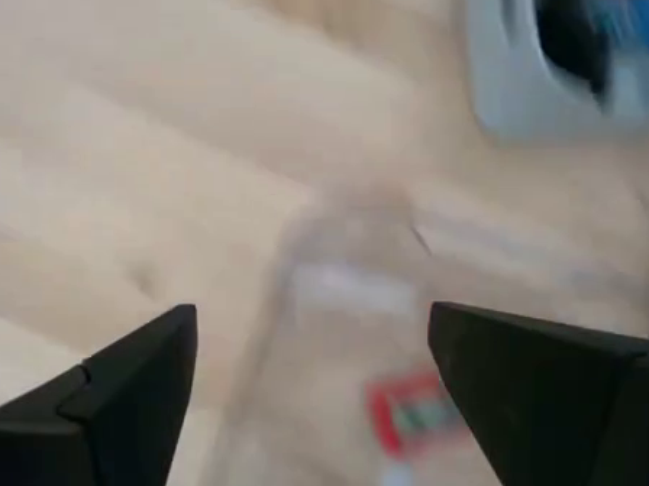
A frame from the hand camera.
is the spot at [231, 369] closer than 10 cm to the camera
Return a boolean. False
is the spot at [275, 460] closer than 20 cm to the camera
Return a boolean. False
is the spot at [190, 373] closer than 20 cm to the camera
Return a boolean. True
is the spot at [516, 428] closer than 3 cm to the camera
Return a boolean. False
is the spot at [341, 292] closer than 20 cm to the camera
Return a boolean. False
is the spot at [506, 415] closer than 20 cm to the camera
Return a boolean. True
